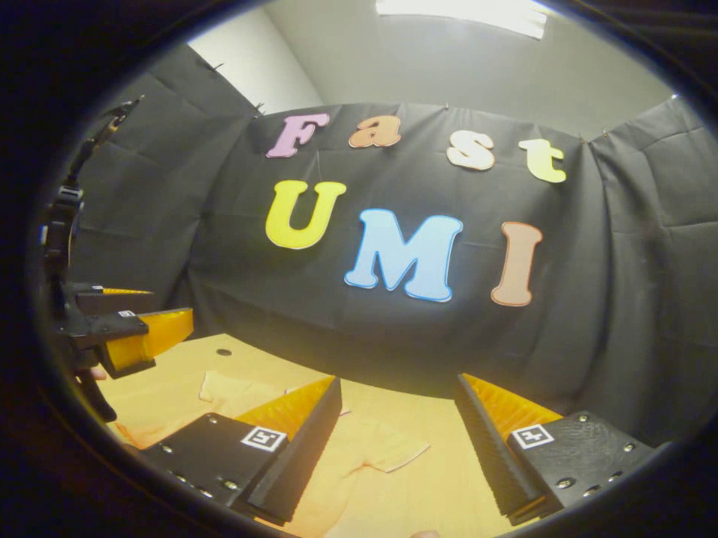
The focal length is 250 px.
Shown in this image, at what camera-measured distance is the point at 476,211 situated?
0.65 m

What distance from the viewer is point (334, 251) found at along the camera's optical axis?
0.77m

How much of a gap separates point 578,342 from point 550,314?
15.7 centimetres

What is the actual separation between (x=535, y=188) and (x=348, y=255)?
2.198ft

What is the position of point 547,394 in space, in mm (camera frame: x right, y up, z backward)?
(565, -451, -474)

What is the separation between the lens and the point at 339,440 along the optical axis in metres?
0.36

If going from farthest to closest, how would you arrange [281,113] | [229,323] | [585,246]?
[281,113] > [229,323] > [585,246]

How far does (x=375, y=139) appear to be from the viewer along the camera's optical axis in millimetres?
832

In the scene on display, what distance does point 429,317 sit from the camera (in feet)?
2.11

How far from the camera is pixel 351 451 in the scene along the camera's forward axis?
325mm

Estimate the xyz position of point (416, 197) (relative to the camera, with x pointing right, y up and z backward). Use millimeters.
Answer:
(179, 261, -720)

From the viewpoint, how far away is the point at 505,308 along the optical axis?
577 mm

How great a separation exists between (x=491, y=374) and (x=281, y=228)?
89.6cm

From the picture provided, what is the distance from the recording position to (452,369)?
59.5cm

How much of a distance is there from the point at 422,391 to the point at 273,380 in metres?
0.43

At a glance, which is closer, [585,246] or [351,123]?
[585,246]

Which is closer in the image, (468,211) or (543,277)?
(543,277)

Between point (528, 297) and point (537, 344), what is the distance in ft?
0.55

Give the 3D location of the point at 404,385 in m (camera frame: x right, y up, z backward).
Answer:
(0.123, -0.389, -0.621)

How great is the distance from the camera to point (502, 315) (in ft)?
1.90

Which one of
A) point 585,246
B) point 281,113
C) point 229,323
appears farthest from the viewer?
point 281,113

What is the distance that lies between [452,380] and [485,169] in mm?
773

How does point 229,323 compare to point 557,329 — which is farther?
point 229,323
